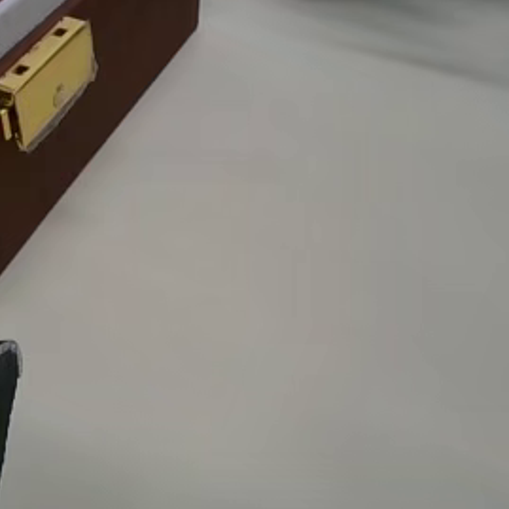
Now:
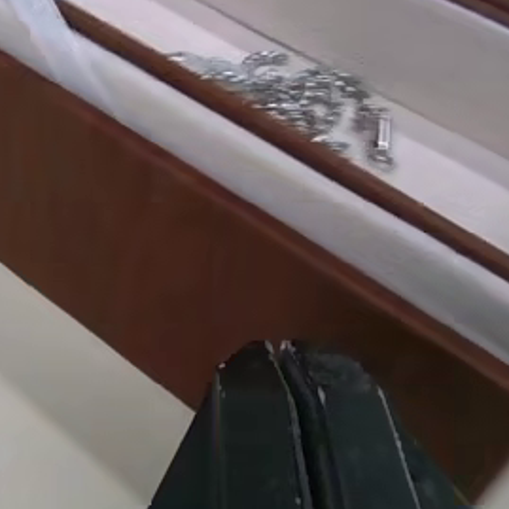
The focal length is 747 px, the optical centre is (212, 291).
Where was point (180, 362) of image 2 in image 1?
out of view
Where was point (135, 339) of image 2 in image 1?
out of view
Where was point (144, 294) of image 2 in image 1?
out of view
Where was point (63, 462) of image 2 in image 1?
out of view
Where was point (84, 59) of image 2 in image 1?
out of view
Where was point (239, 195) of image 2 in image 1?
out of view
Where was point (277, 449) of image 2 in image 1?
on the gripper
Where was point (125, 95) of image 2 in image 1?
out of view
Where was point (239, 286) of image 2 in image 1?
out of view
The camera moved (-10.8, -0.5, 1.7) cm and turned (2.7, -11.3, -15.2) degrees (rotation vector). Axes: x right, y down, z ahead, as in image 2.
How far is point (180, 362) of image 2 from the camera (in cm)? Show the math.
In image 1: out of view, so can't triangulate
Depth by eye ≈ 13.8 cm
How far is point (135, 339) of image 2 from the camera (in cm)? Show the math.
In image 1: out of view, so can't triangulate
Depth by eye ≈ 14.4 cm
